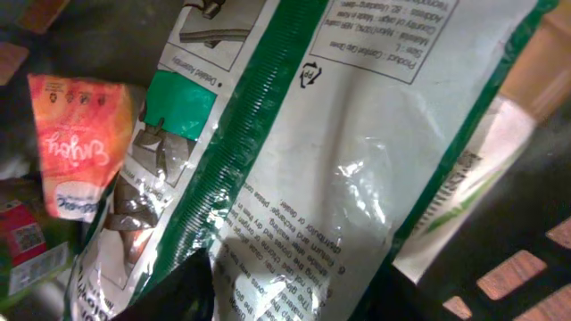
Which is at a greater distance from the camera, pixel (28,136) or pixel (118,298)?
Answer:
pixel (28,136)
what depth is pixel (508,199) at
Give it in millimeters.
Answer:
143 mm
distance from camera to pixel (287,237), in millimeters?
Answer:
86 mm
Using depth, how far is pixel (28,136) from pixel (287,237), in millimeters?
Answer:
180 mm
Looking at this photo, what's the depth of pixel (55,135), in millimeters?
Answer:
139 mm
